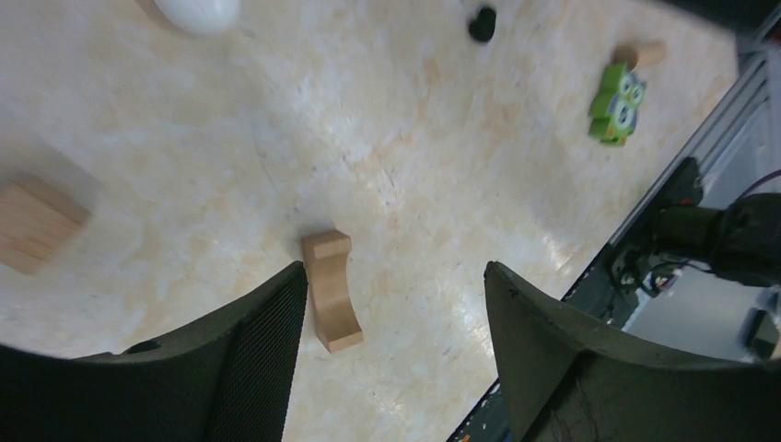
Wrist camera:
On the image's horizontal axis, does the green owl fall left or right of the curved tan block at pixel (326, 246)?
right
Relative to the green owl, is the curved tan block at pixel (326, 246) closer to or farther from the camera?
closer
